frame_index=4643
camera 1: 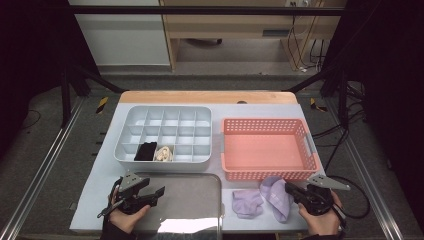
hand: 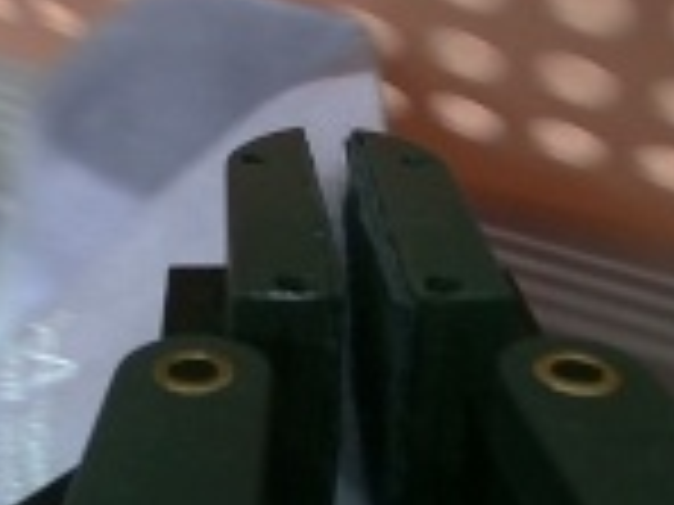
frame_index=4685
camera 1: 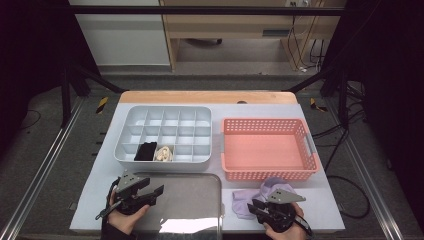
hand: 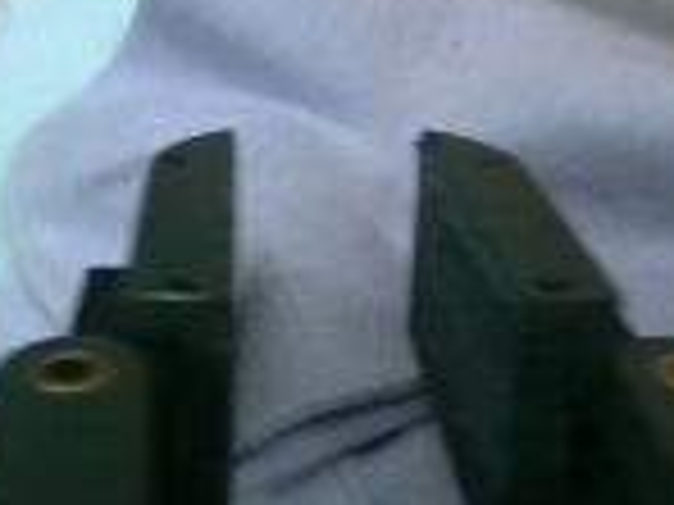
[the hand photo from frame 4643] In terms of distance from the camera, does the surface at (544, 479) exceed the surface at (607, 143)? No
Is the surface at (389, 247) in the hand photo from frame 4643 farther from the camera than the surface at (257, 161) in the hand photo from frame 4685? No
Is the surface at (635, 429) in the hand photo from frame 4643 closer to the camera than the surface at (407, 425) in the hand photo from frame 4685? Yes
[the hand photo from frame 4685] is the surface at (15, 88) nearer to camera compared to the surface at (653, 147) No
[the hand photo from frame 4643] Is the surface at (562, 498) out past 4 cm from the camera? Yes
